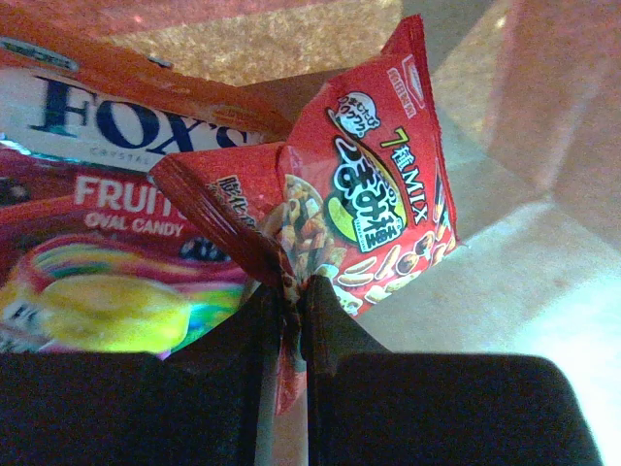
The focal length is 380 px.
- Can you estimate how far point x=219, y=111 is from point x=384, y=89 (inches)?
- 2.7 in
- How far from point x=128, y=441 is point x=24, y=348 (inches)?
- 5.5 in
- quick check: point x=219, y=111 or point x=128, y=441 closer to cam?
- point x=128, y=441
- In this picture, how far from the camera is point x=171, y=211 (inches)?
- 6.2 in
- Estimate depth: point x=323, y=271. (Unit: inches)
- 5.2 in
- What's the range from the camera to point x=384, y=89 (inches)?
- 5.4 in
- I'm wondering how far point x=64, y=320 is from point x=323, y=271. (Unit: inches)
- 3.9 in
